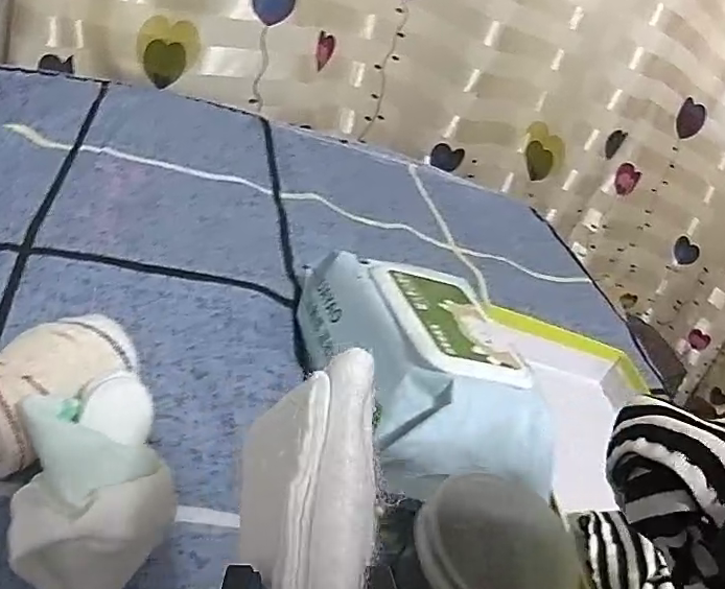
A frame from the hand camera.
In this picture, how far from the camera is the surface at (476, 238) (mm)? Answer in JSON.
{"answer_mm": 611}
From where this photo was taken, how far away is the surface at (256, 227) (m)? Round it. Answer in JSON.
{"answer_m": 0.45}
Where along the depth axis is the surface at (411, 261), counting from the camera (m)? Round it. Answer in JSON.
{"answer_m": 0.50}
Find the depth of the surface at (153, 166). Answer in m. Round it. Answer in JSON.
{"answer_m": 0.47}
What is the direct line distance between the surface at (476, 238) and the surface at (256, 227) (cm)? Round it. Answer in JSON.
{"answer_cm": 24}
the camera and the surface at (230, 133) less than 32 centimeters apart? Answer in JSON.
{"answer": false}
